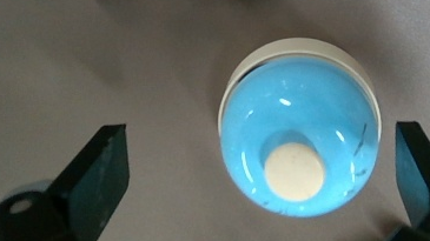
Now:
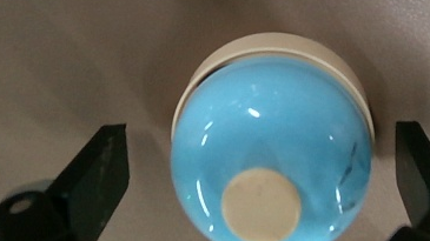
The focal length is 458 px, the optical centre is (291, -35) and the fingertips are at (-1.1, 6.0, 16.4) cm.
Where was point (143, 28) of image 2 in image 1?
[193, 36]
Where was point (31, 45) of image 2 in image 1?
[104, 51]
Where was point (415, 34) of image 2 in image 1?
[412, 37]
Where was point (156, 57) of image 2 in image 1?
[203, 58]
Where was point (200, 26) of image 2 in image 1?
[239, 33]
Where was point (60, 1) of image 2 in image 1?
[127, 16]
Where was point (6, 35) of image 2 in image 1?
[84, 44]
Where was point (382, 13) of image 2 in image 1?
[385, 21]
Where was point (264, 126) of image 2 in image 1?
[294, 112]
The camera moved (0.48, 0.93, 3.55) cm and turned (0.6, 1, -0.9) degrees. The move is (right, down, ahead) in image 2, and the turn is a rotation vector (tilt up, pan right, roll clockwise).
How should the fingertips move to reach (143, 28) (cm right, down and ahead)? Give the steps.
Same point in image 1: (193, 36)
Lens distortion: small
Corrected for the turn = (193, 36) rotated by (-0.6, -1, 0.9) degrees = (183, 40)
Shift in x = 183 − 143 = 40 px
Pixels from centre = 183 − 291 = -108 px
Depth = (focal length × move right − pixels from centre × move ahead) ÷ shift = (458 × 0.48 − (-108) × 3.55) ÷ 40 = (219.84 − (-383.4)) ÷ 40 = 603.24 ÷ 40 = 15.1 cm
Right of the camera = (x − centre x) × depth ÷ focal length = (143 − 291) × 15.1 ÷ 458 = -4.9 cm
Down from the camera = (y − centre y) × depth ÷ focal length = (28 − (-35)) × 15.1 ÷ 458 = 2.1 cm
From the fingertips = (right, down, depth) − fingertips = (-4.9, 2.1, 15.1) − (-1.1, 6.0, 16.4) = (-3.8, -3.9, -1.3) cm
Between the fingers? no
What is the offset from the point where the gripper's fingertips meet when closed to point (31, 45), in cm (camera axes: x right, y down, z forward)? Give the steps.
Same point in image 1: (104, 51)
Lens distortion: small
Corrected for the turn = (104, 51) rotated by (-0.6, -1, 0.9) degrees = (93, 54)
Shift in x = 93 − 31 = 62 px
Pixels from centre = 93 − 291 = -198 px
Depth = (focal length × move right − pixels from centre × move ahead) ÷ shift = (458 × 0.48 − (-198) × 3.55) ÷ 62 = (219.84 − (-702.9)) ÷ 62 = 922.74 ÷ 62 = 14.9 cm
Right of the camera = (x − centre x) × depth ÷ focal length = (31 − 291) × 14.9 ÷ 458 = -8.5 cm
Down from the camera = (y − centre y) × depth ÷ focal length = (45 − (-35)) × 14.9 ÷ 458 = 2.6 cm
From the fingertips = (right, down, depth) − fingertips = (-8.5, 2.6, 14.9) − (-1.1, 6.0, 16.4) = (-7.4, -3.4, -1.5) cm
Between the fingers? no
